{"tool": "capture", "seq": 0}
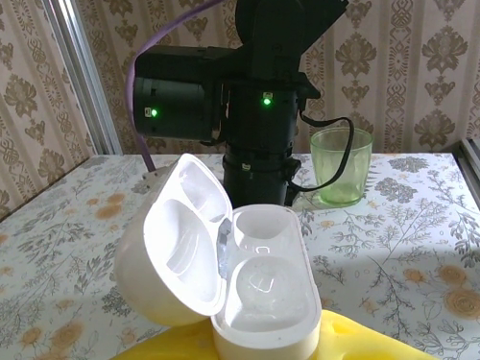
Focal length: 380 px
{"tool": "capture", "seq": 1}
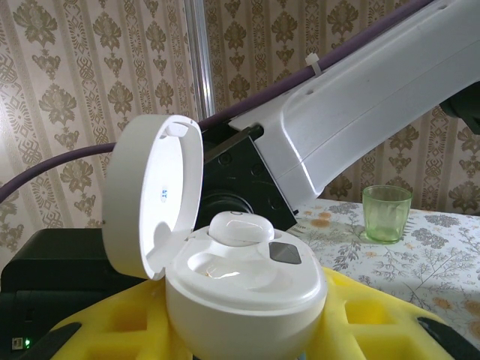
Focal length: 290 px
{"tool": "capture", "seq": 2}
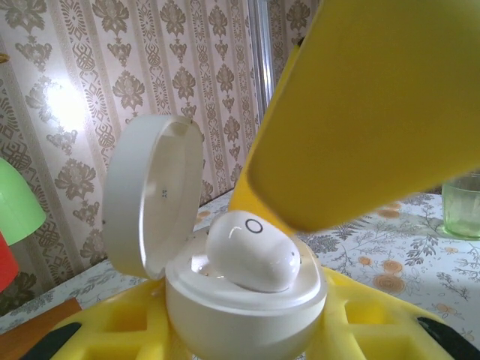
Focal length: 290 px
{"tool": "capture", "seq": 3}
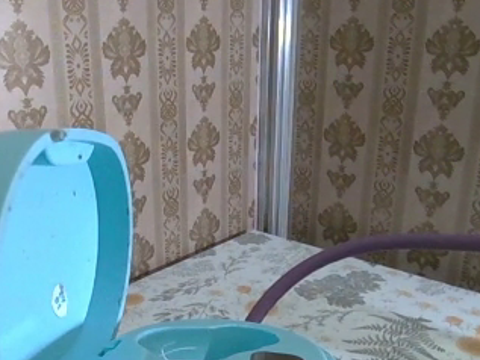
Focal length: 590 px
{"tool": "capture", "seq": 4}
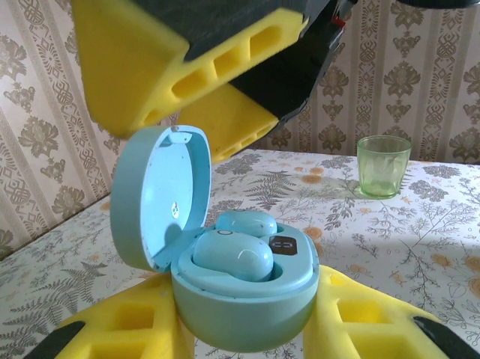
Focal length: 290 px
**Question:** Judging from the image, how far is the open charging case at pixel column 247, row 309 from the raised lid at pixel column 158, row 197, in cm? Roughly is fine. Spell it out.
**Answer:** four centimetres

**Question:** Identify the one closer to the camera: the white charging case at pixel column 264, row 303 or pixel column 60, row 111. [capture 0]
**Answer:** the white charging case at pixel column 264, row 303

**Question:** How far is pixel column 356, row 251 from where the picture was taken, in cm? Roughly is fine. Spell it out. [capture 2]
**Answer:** forty-eight centimetres

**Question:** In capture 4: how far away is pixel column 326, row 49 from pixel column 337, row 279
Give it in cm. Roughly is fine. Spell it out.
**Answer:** nine centimetres

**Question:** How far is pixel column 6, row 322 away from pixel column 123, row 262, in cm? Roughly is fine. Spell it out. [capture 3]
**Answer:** three centimetres

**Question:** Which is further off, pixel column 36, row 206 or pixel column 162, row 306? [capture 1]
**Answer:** pixel column 36, row 206

